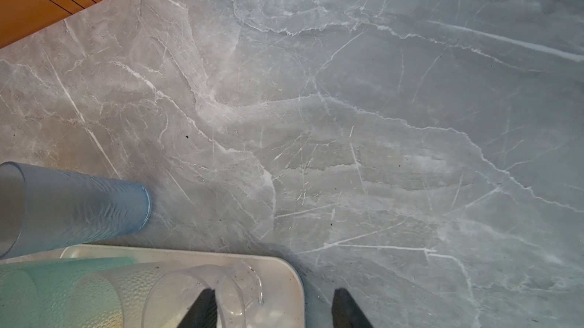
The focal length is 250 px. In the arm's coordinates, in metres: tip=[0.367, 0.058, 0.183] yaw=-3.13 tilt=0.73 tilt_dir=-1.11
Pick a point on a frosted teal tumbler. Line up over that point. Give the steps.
Frosted teal tumbler: pixel (27, 310)
Spot straight below the gripper: (337, 242)
Offset right in the image ≈ -0.265 m
Offset up in the image ≈ -0.053 m
Image right, in the arm's axes = (cos(yaw), sin(yaw)) = (cos(-3.13), sin(-3.13)) = (-1.000, -0.012)
Image up, in the arm's axes = (-sin(yaw), cos(yaw)) = (0.012, -1.000)
Move = offset right × image right + offset up × image up = -0.265 × (-1.000, -0.012) + (-0.053) × (0.012, -1.000) = (0.264, 0.056) m
Goal = tip + move = (0.367, 0.058) + (0.264, 0.056) = (0.631, 0.114) m
Length of the move = √(0.264² + 0.056²) = 0.270 m
Lined up before moving (within 0.02 m)? 0.270 ≥ 0.02, so no
